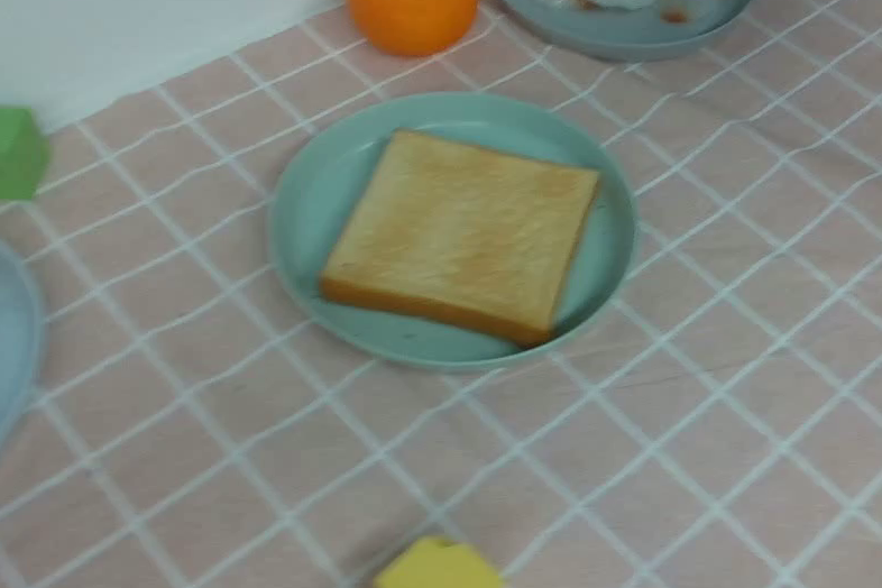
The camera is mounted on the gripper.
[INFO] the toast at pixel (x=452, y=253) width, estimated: 12.1 cm
